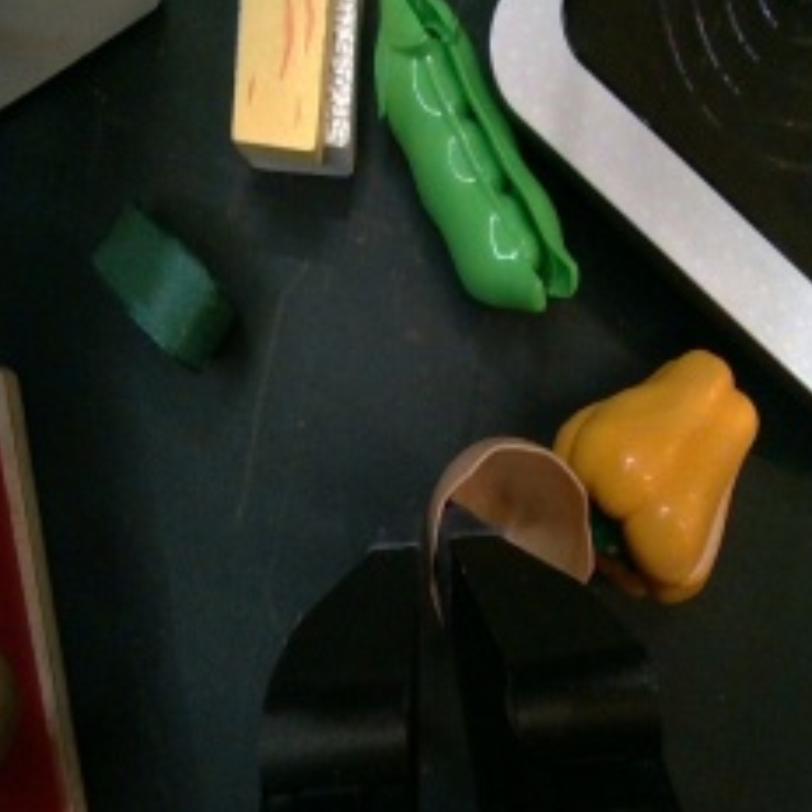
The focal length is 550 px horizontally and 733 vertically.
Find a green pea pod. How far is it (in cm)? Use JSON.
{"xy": [498, 225], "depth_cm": 16.2}
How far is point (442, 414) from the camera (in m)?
0.19
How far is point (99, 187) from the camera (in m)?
0.19
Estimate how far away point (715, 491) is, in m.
0.15
